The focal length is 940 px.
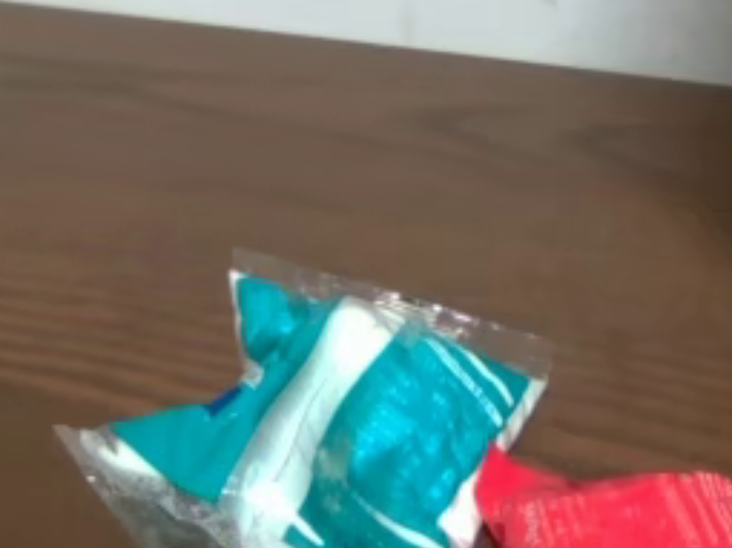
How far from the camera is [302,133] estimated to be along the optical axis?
0.51 meters

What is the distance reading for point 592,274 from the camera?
0.42 metres

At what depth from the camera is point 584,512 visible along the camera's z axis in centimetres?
26.9

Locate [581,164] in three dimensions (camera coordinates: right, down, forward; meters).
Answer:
(0.116, -0.059, 0.494)

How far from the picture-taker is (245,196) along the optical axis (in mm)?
452

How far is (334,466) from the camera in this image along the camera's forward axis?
0.26 meters

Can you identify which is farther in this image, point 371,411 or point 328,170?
point 328,170

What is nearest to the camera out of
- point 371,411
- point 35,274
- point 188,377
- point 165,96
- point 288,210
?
point 371,411

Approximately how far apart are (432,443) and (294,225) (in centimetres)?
17.4

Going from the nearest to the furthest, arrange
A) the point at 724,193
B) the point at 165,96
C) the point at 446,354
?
the point at 446,354 → the point at 724,193 → the point at 165,96

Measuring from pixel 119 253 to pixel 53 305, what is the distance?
41 mm

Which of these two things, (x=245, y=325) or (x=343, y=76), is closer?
(x=245, y=325)

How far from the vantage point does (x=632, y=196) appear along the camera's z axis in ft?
1.55

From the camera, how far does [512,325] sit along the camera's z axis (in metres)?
0.39

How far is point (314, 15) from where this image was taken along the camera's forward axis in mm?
605

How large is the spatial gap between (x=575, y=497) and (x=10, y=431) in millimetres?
188

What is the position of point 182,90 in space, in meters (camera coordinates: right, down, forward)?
(-0.106, -0.107, 0.539)

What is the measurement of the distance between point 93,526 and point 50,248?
6.01 inches

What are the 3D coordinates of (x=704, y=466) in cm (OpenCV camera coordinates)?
(11.9, 6.7, 32.9)

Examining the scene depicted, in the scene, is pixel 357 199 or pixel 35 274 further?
pixel 357 199

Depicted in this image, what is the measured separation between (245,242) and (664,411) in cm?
19.2

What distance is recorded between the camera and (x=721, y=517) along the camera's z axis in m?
0.26

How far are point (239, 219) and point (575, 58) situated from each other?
27.6 cm
